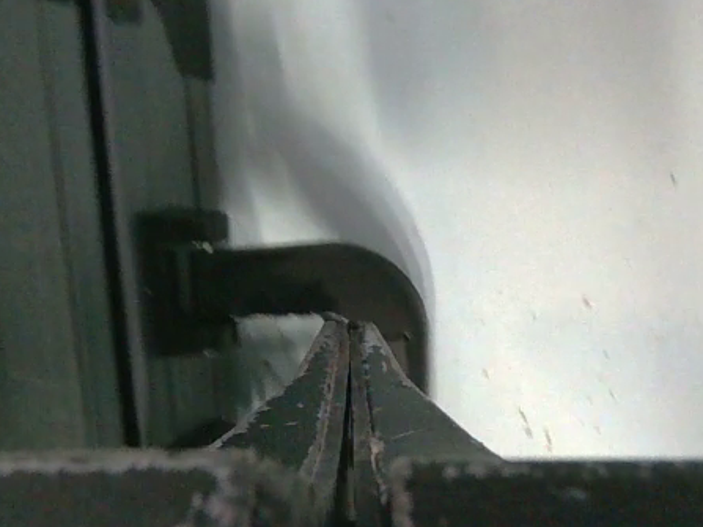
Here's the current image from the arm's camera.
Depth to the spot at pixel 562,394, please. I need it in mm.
I'd estimate 176 millimetres.
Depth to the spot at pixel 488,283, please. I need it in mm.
I'd estimate 179 millimetres.
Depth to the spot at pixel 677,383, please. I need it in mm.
I'd estimate 164 millimetres.
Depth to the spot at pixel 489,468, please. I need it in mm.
I'd estimate 34 millimetres.
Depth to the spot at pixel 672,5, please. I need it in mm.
I'd estimate 151 millimetres.
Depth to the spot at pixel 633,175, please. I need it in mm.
I'd estimate 160 millimetres.
